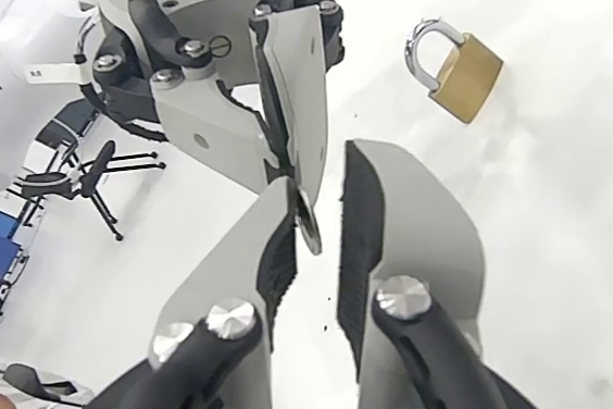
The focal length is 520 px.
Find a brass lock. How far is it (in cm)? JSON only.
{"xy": [464, 73], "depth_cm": 30.3}
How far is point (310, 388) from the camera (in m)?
0.317
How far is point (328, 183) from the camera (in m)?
0.419
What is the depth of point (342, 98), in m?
0.470
